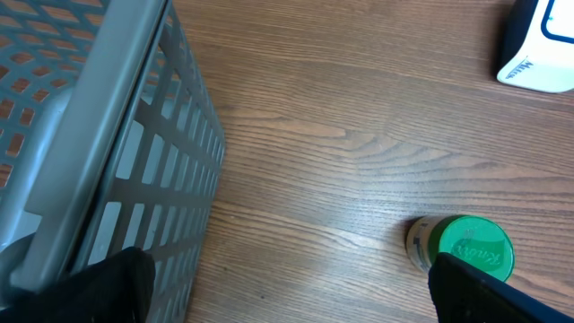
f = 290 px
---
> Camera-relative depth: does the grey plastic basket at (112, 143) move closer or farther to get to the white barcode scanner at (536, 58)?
farther
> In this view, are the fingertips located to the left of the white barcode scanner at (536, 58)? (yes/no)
Yes.
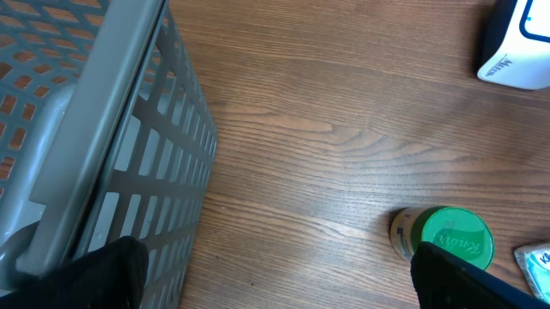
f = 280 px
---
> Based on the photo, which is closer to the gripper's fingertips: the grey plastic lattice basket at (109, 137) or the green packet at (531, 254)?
grey plastic lattice basket
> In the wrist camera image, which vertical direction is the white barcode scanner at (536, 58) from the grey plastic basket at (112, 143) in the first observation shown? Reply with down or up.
up
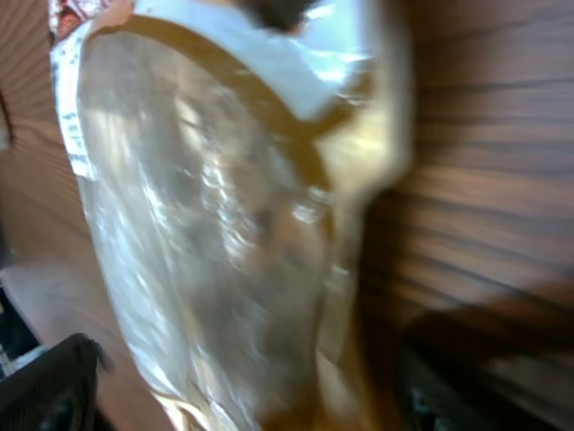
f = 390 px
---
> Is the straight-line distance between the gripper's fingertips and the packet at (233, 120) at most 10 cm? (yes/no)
Yes.
